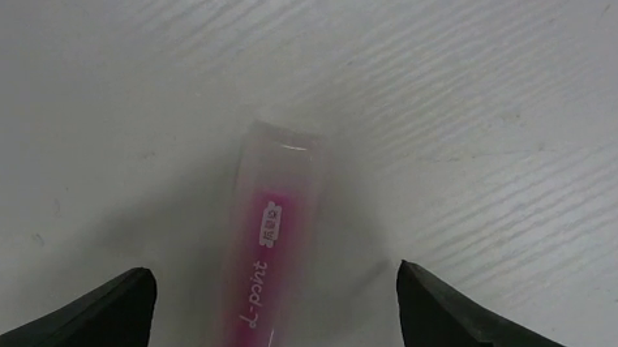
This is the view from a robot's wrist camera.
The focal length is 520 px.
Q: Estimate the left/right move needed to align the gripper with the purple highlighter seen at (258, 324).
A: Left 5 millimetres
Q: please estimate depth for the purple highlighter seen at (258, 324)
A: 152 millimetres
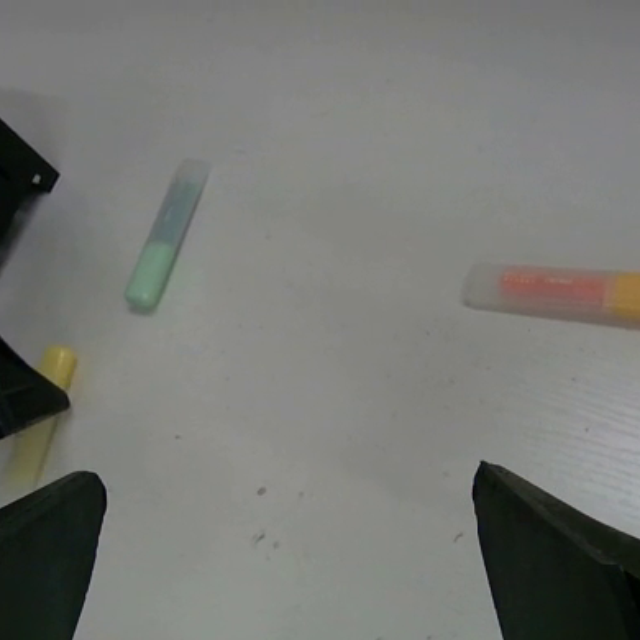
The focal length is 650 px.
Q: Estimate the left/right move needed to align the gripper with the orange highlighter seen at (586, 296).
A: Right 152 millimetres
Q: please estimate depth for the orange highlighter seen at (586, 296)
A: 339 millimetres
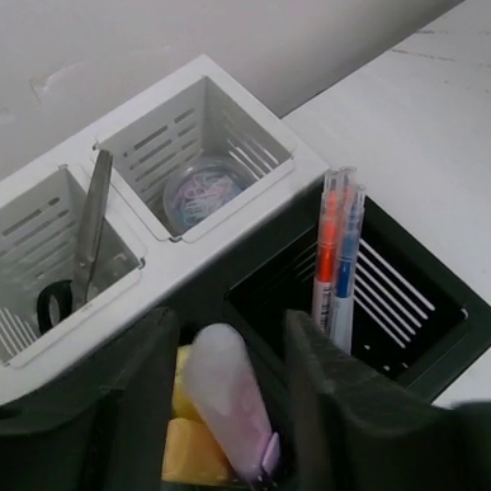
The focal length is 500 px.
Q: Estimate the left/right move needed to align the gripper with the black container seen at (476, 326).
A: Right 100 millimetres
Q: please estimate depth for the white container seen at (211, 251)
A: 231 millimetres
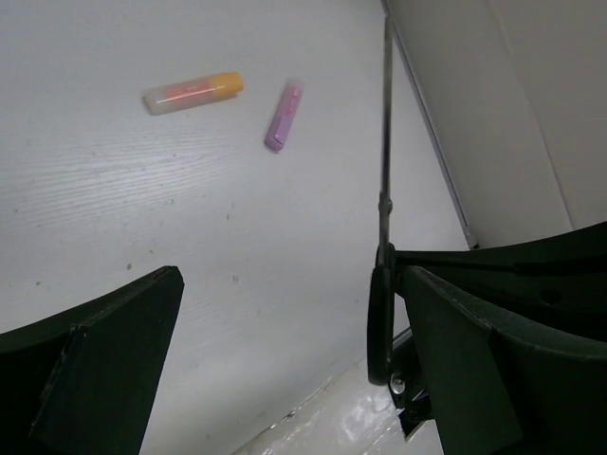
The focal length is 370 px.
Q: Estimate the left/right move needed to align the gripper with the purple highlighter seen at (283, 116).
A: Left 23 millimetres
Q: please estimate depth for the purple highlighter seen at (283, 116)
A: 475 millimetres
